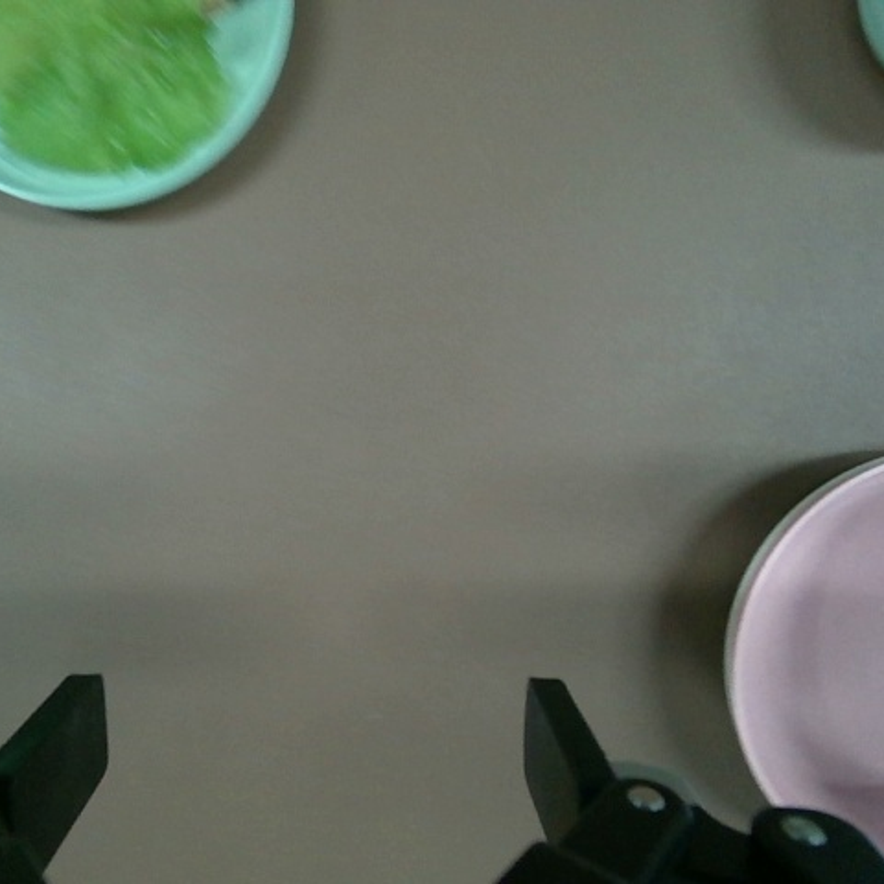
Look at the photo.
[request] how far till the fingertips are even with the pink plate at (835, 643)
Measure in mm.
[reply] 161 mm
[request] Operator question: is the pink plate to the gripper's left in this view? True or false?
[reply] false
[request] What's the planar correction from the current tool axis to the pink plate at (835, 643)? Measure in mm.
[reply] right: 230 mm; down: 42 mm
